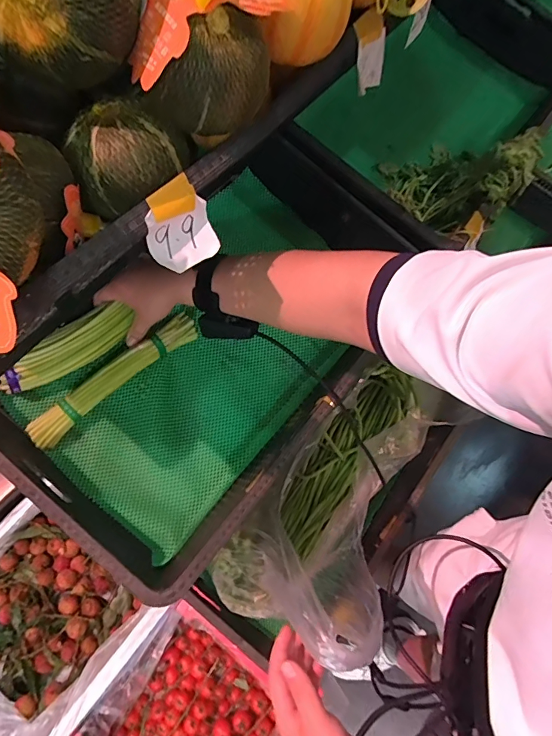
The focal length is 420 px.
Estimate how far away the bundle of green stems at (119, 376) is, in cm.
56.1
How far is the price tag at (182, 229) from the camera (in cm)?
32.4
